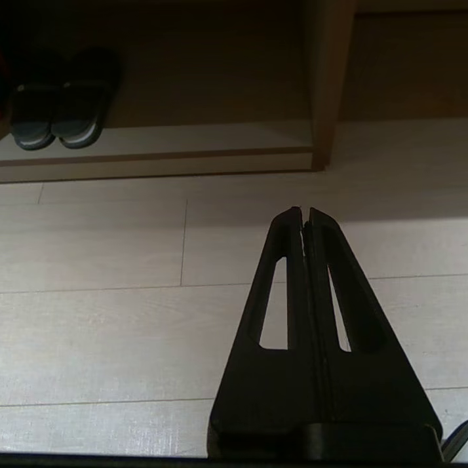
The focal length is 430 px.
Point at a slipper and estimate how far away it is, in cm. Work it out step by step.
Location: (94, 71)
Endpoints: (61, 92), (109, 104)
Size in the image = √((109 − 61)² + (104 − 92)²) = 49 px
Physical size ≈ 9.7 cm
Depth = focal length × physical size ÷ size in the image = 430 × 9.7 ÷ 49 = 85.1 cm
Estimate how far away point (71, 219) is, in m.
0.851
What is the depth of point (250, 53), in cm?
96.7
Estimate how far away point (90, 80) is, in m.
0.890
